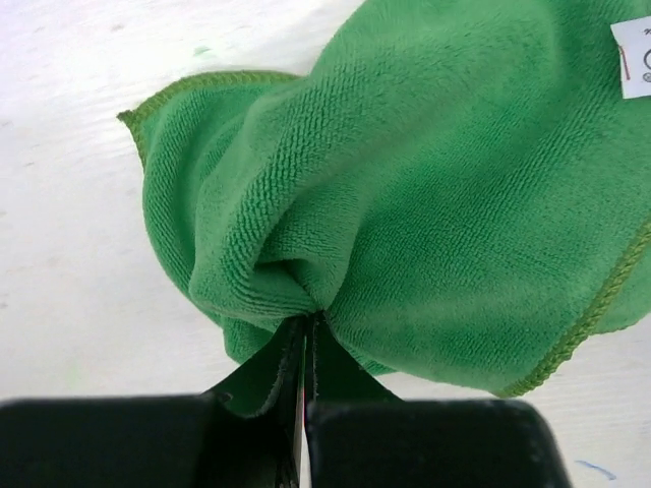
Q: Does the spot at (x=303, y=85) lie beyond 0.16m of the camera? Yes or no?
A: No.
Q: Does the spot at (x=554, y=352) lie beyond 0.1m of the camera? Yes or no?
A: Yes.
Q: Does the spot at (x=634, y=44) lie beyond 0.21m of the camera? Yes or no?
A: No.
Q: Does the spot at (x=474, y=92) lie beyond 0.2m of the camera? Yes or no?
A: No.
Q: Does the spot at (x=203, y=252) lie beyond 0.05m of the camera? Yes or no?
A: Yes.
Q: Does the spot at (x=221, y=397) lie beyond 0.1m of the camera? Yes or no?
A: No.
